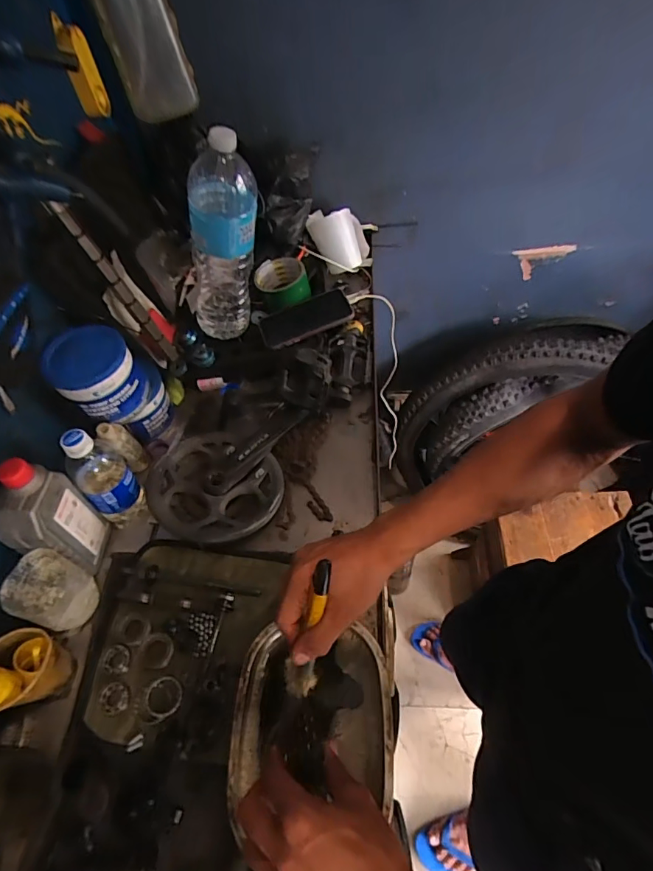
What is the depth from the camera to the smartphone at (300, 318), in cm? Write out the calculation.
Edges: (262, 338), (349, 302)
Real size across the line of sight ≈ 15.4 cm
Apparent size = √((349 - 262)² + (338 - 302)²) = 94 px
Focal length ≈ 460 px
Distance from the camera = focal length · real size / apparent size = 460 · 15.4 / 94 = 75.4 cm
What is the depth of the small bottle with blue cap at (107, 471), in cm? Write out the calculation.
Edges: (68, 430), (133, 519)
Real size across the line of sight ≈ 14.2 cm
Apparent size = √((133 - 68)² + (519 - 430)²) = 110 px
Distance from the camera = focal length · real size / apparent size = 460 · 14.2 / 110 = 59.4 cm
